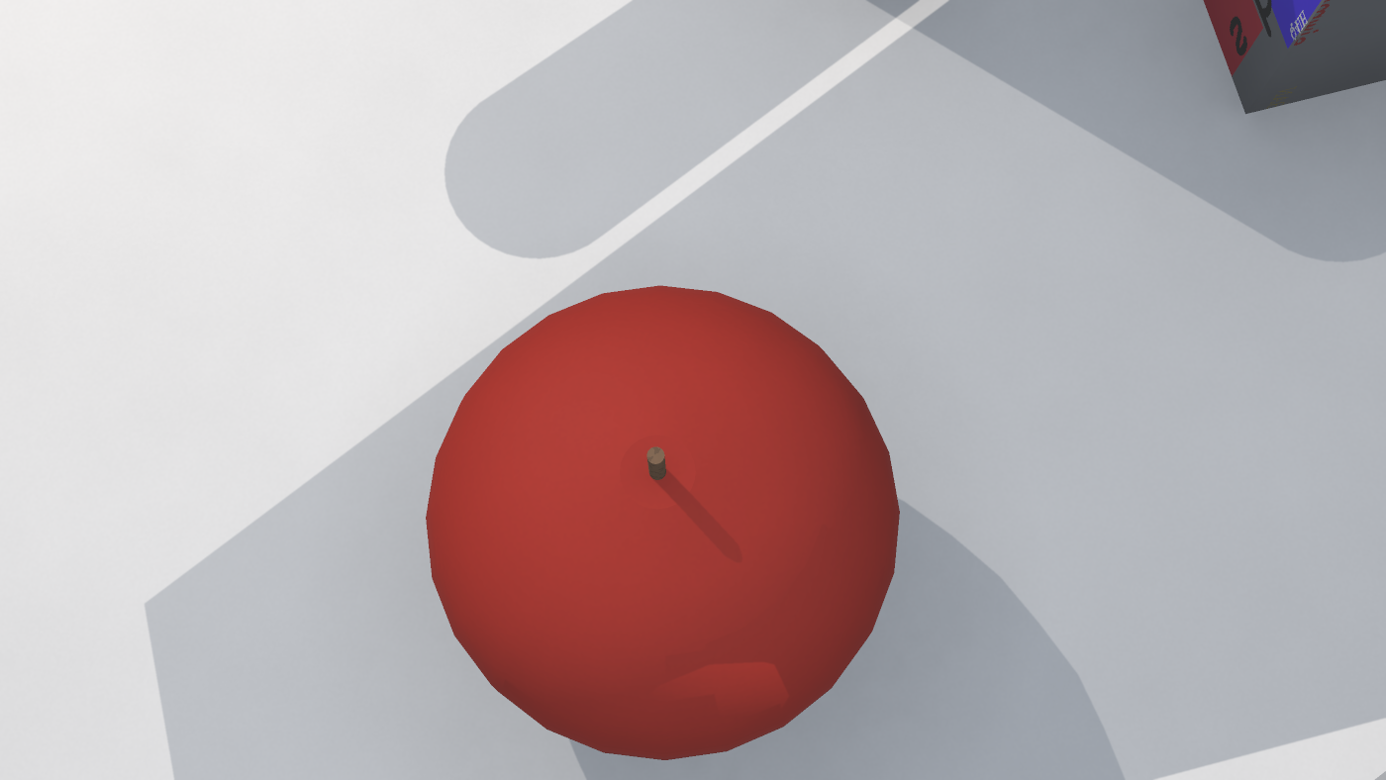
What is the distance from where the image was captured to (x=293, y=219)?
13.61 inches

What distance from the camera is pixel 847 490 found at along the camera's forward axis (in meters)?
0.27

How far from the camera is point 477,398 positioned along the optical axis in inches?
10.92

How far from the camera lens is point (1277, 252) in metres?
0.34

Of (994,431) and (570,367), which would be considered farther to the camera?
(994,431)

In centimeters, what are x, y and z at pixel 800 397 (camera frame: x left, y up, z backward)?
(-1.6, -0.1, -26.9)

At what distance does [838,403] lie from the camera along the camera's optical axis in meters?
0.27

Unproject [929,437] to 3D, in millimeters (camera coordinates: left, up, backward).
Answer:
(-44, -9, -333)

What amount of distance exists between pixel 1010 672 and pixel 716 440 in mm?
92

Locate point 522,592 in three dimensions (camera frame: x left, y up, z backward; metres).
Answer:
(0.025, -0.030, -0.262)

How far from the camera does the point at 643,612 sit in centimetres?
25.7

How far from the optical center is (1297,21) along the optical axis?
317mm

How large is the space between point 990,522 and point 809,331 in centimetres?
5.0

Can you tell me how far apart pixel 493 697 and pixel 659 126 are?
0.380 feet

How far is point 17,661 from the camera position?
1.059 feet

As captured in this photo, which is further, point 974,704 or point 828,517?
point 974,704

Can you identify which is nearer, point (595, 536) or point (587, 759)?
point (595, 536)

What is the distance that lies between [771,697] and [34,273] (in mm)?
173

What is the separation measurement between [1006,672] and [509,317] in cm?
11.5

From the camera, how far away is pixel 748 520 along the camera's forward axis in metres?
0.26

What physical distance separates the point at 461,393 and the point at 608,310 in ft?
0.22
